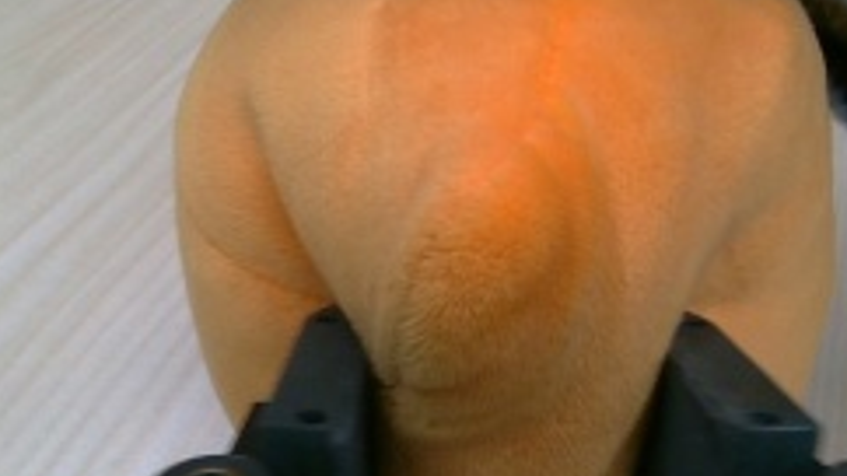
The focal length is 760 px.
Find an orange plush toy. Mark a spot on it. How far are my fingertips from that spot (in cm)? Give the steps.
Where the fingertips would meet: at (505, 339), depth ≈ 11.2 cm
Orange plush toy: at (502, 141), depth ≈ 7.3 cm
Forward = object depth - fingertip depth = 7.3 - 11.2 = -3.9 cm
Right of the fingertips ≈ -0.4 cm
Down from the fingertips ≈ -2.0 cm
Total distance = √(forward² + right² + down²) = √((-3.9)² + (-0.4)² + (-2.0)²) = 4.4 cm
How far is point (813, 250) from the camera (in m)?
0.10
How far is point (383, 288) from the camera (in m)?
0.08
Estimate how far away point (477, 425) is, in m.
0.08
